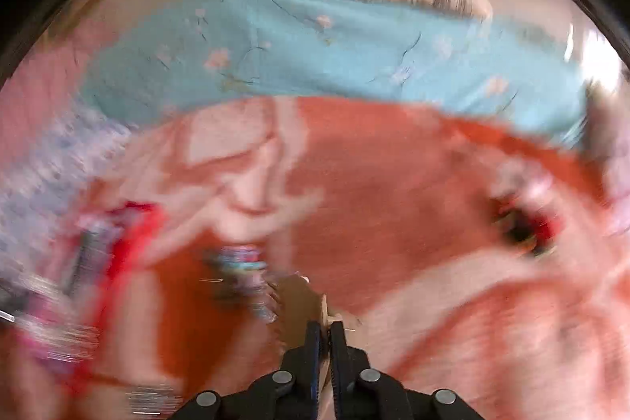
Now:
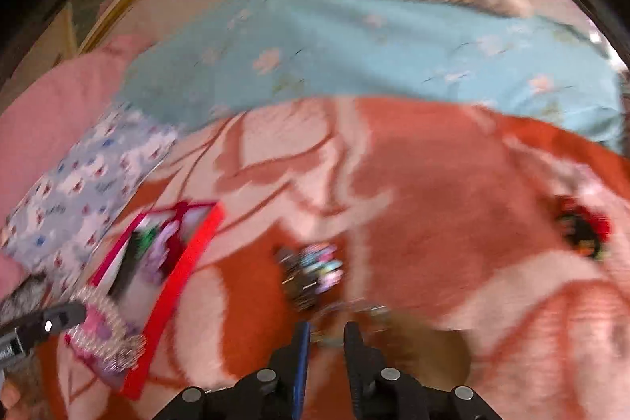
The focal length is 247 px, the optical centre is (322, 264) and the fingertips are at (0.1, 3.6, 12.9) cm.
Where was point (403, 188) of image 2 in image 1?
[334, 188]
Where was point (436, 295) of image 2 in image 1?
[354, 294]
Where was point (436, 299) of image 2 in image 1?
[353, 298]
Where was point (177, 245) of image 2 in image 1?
[123, 246]
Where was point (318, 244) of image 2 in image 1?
[245, 244]
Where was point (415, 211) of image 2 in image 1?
[343, 211]
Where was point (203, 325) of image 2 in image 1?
[141, 326]
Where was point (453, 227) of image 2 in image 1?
[380, 227]
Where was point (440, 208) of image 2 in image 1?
[369, 208]
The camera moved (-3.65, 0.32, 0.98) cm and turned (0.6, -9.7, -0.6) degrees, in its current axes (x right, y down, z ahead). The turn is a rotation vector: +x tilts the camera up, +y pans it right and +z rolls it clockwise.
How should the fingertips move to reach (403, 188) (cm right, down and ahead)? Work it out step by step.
In image 1: (334, 188)
Lens distortion: too large to triangulate
Depth by eye: about 29.9 cm
Right of the camera: about 10.6 cm
Down from the camera: about -9.8 cm
Offset = (right, down, depth) - fingertips = (10.6, -9.8, 29.9) - (0.1, 3.6, 12.9) = (10.5, -13.4, 17.0) cm
Between the fingers? no
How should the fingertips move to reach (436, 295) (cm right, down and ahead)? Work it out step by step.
In image 1: (354, 294)
Lens distortion: too large to triangulate
Depth by eye: about 19.5 cm
Right of the camera: about 9.8 cm
Down from the camera: about 2.6 cm
Offset = (right, down, depth) - fingertips = (9.8, 2.6, 19.5) - (0.1, 3.6, 12.9) = (9.7, -1.0, 6.6) cm
Between the fingers? no
